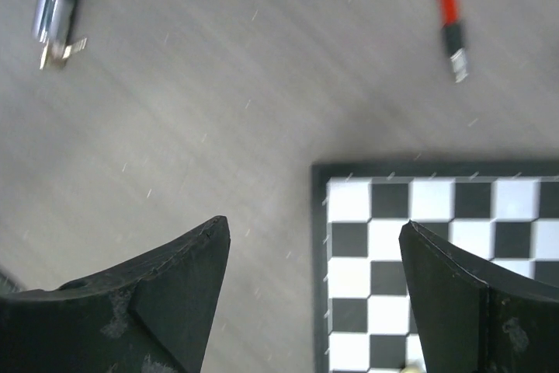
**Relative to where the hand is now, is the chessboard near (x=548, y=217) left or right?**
right

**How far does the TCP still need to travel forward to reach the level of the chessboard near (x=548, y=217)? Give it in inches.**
about 3.2 inches

